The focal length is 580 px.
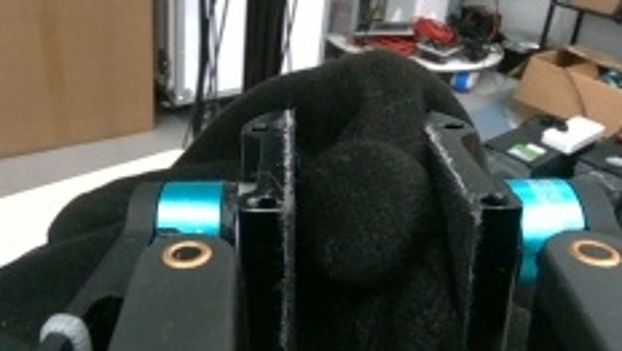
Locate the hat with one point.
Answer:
(355, 81)

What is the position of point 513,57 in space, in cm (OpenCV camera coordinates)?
(109.6, -64.2, 314.8)

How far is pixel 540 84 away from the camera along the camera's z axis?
8.415ft

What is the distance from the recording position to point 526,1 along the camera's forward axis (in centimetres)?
322.2

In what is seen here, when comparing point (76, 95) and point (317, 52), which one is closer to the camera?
point (76, 95)

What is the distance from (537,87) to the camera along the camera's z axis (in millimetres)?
2575

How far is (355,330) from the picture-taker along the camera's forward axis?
90 millimetres

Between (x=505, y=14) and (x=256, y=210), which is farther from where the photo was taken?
(x=505, y=14)

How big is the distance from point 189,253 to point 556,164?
1687mm

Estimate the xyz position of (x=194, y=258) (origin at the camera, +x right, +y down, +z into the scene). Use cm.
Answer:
(-1.4, 1.0, 6.9)

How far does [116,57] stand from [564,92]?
182.1 centimetres

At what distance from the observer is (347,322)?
0.09m

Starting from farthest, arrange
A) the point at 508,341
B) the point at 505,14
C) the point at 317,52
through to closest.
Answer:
the point at 505,14 > the point at 317,52 > the point at 508,341

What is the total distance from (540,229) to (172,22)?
6.798ft

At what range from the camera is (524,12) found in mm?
3248

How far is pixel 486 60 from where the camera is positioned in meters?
3.04

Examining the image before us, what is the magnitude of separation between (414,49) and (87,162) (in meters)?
1.71

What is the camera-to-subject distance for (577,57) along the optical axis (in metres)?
2.62
